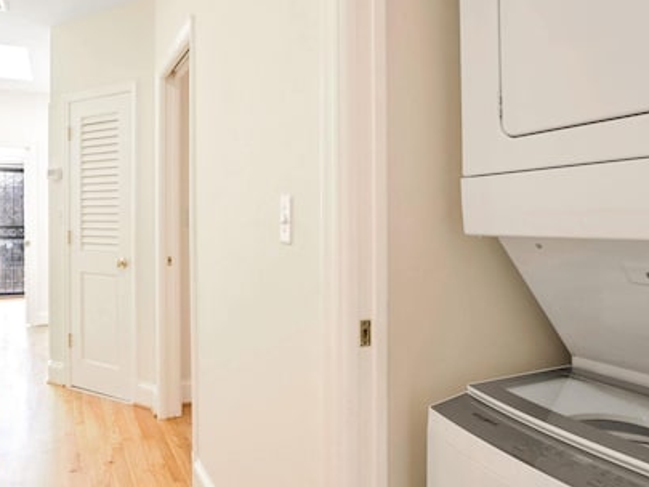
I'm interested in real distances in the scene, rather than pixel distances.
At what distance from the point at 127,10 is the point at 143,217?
1372 millimetres

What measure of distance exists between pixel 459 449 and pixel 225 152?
1313 millimetres

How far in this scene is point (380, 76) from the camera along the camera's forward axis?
3.72 ft

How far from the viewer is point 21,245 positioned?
827 cm

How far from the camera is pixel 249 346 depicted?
175cm

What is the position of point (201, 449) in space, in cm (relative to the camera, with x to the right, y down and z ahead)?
(-52, 86, 235)

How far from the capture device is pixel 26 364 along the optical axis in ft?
14.5

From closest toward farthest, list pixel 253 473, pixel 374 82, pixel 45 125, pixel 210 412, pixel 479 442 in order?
pixel 479 442 < pixel 374 82 < pixel 253 473 < pixel 210 412 < pixel 45 125

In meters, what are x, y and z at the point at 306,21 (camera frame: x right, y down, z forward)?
(-0.04, -0.54, 1.31)

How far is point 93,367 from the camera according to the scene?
12.1 ft

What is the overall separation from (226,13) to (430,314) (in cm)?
132

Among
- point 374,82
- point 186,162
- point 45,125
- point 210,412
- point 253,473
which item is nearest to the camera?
point 374,82

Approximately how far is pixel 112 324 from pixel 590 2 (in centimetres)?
342

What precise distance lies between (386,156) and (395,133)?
0.20ft

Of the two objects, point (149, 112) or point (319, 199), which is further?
point (149, 112)

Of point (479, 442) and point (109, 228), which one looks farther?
point (109, 228)

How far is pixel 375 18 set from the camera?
3.68ft

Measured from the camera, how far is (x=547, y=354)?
140 cm

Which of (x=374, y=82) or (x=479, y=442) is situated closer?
(x=479, y=442)

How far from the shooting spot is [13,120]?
19.2 feet

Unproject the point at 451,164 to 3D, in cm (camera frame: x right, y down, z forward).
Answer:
(29, -18, 125)

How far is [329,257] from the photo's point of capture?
3.84 feet

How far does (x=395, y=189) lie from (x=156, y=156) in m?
2.39
